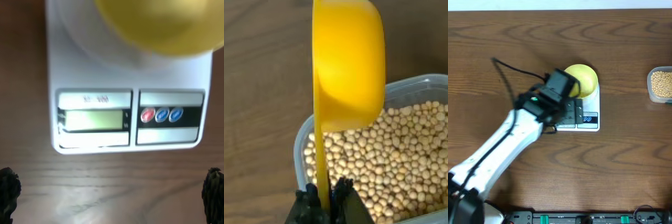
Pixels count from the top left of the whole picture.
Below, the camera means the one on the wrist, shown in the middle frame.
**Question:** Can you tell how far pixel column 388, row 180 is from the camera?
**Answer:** 300 millimetres.

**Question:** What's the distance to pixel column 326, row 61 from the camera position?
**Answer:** 137 millimetres.

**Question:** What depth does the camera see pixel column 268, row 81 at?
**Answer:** 427 millimetres.

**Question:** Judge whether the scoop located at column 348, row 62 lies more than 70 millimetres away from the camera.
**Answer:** Yes.

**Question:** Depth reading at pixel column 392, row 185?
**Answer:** 298 millimetres.

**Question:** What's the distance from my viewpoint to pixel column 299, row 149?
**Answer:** 303 millimetres.

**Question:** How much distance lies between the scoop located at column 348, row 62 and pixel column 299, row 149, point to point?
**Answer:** 176 millimetres.

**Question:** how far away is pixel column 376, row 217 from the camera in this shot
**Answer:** 281 millimetres.

